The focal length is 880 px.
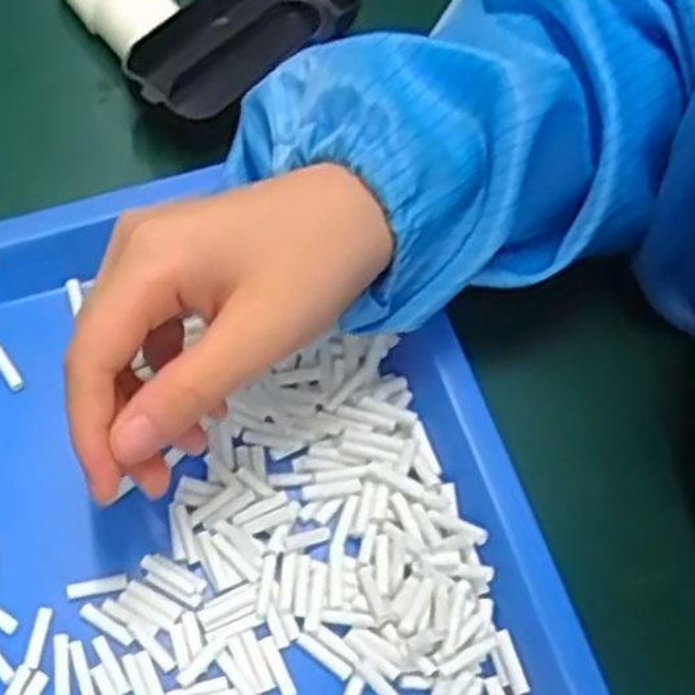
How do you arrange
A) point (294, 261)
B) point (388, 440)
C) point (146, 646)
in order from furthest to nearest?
point (388, 440)
point (146, 646)
point (294, 261)

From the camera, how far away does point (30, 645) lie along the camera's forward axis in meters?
0.29

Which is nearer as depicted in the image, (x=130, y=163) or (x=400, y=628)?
(x=400, y=628)

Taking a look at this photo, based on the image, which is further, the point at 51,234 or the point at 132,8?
the point at 132,8

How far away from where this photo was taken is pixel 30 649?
29.1cm

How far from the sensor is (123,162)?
424 mm

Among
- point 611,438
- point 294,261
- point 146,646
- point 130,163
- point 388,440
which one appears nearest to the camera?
point 294,261

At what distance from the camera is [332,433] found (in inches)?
13.60

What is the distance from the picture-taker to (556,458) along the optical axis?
37.7cm

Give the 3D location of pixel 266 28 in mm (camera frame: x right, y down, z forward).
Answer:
(-42, -146, 445)

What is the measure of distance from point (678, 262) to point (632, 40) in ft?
0.27

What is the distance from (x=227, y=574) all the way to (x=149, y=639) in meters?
0.04

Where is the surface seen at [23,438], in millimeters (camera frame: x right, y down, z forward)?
(-128, 35, 332)

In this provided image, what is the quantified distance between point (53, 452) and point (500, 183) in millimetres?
186

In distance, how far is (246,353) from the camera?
0.26 m

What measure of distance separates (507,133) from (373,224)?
51 mm

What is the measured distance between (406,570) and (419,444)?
4.9 cm

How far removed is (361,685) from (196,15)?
0.983 ft

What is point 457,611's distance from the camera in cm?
31.8

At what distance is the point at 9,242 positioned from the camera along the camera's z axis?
1.131 feet

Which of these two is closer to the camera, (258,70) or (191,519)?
(191,519)

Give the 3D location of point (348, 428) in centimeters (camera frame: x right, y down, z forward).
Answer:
(-0.1, 3.2, 34.4)

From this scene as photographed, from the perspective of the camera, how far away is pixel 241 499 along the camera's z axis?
32.4 centimetres
